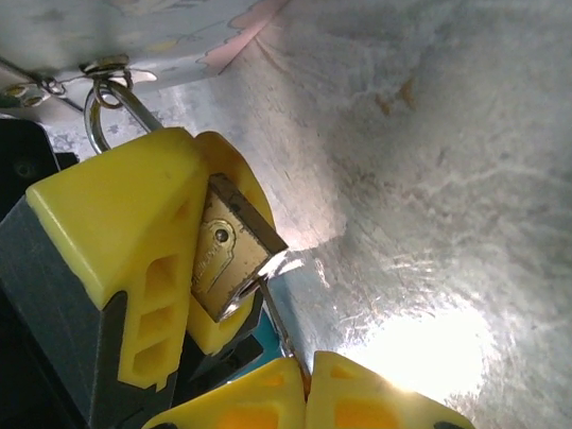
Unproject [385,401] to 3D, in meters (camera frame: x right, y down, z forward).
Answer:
(0.017, 0.032, 0.070)

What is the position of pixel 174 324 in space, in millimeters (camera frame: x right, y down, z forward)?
(-24, 24, 89)

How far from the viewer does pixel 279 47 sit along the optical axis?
0.109 metres

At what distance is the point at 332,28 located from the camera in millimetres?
80

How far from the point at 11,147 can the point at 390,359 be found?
138 millimetres

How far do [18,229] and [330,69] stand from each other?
69 mm

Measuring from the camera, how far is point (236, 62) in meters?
0.155

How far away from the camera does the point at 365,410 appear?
0.071 m

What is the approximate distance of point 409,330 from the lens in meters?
0.092

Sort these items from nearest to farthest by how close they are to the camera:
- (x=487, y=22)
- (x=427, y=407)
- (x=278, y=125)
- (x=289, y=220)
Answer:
1. (x=487, y=22)
2. (x=427, y=407)
3. (x=278, y=125)
4. (x=289, y=220)

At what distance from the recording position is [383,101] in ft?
0.236

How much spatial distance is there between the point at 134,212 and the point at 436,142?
53 mm

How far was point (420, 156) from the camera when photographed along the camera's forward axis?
0.220 feet

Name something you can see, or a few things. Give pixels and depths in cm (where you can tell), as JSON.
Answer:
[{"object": "padlock", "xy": [230, 257], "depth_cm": 8.4}, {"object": "key", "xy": [276, 321]}]

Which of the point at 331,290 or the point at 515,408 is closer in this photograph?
the point at 515,408

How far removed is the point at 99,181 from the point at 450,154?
0.060 m

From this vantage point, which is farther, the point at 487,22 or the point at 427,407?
the point at 427,407

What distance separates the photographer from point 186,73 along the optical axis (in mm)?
152
